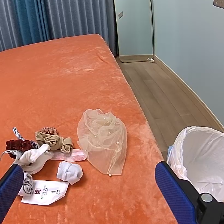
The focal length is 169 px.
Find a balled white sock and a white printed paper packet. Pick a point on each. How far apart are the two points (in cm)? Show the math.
Balled white sock: pixel (70, 172), depth ≈ 36.3 cm
White printed paper packet: pixel (47, 191), depth ≈ 35.8 cm
Difference across the image ≈ 7.5 cm
Depth difference = 36.3 - 35.8 = 0.5 cm
Straight-line distance = √(difference across the image² + depth difference²) = √(7.5² + 0.5²) = 7.5 cm
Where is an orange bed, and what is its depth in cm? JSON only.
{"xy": [33, 90], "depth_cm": 76.0}
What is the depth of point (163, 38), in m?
1.679
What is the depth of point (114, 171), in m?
0.389
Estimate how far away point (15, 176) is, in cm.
9.8
